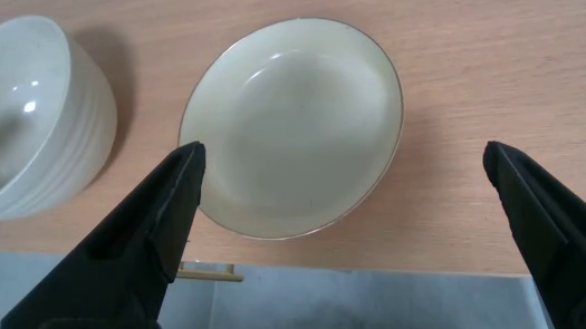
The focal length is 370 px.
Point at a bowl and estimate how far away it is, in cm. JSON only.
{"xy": [26, 116], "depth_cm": 30.4}
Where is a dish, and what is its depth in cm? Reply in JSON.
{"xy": [289, 125], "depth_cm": 26.4}
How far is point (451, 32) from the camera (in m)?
0.257
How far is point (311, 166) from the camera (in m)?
0.247
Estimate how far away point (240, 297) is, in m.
1.055
